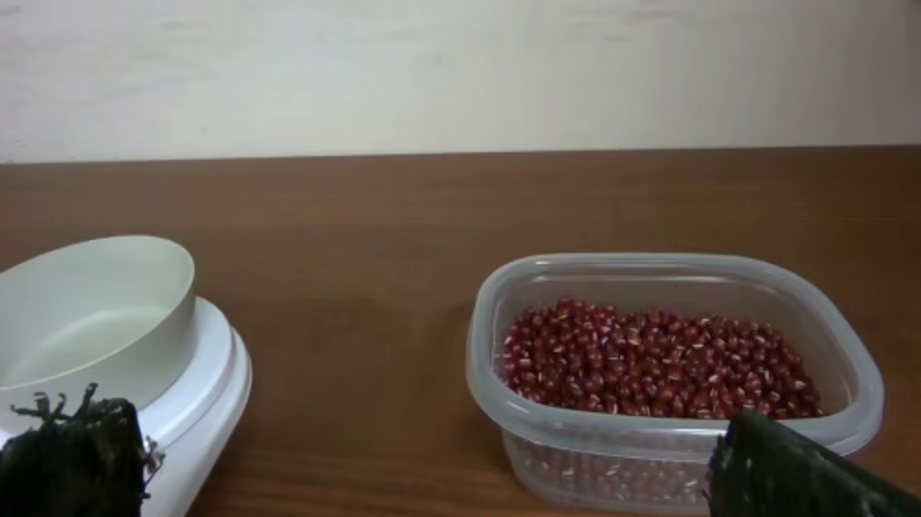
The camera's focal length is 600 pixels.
Tell me whether the scale at column 191, row 417 is left or right of the end effector.

left

Relative to the gripper, how far over to the left or right is the bowl at column 77, row 319? Give it in cm. Digits only. Use signs: + is right.

-20.6

How much reach is still needed along the approach axis to get level with the scale at column 191, row 417? Give it in cm. Digits only.

14.8

